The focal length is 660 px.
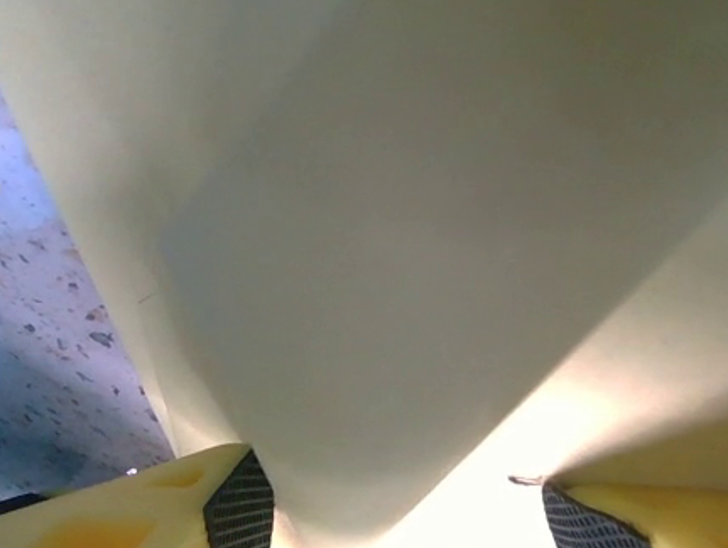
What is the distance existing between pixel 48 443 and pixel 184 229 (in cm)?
7.8

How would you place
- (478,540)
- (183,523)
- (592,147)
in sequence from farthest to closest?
(478,540) > (183,523) > (592,147)

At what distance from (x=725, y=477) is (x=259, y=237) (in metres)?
0.056

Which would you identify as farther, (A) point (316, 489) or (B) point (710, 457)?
(A) point (316, 489)

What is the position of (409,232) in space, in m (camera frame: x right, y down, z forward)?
(0.004, -0.004, 0.062)

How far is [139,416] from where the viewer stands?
0.357ft

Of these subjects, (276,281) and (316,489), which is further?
(316,489)

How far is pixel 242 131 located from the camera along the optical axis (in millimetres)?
61

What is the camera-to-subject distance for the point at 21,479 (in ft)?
0.494

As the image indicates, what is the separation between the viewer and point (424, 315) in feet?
0.227

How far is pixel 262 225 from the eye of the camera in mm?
69

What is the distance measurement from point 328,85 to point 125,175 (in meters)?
0.029

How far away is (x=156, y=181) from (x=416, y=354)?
0.033m

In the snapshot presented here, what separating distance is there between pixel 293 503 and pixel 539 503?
43mm

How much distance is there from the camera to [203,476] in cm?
8.2

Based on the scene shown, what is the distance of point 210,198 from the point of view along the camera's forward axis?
0.069 m

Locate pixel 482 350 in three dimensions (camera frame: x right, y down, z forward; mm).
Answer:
(12, 8, 69)

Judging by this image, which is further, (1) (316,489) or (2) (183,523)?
(1) (316,489)

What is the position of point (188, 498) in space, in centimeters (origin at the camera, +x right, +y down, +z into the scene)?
(-1.9, 2.5, 7.6)

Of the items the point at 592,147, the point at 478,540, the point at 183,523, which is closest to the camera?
the point at 592,147

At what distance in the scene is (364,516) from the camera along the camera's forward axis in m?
0.105

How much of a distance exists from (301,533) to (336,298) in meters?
0.062

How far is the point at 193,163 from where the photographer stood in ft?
0.218
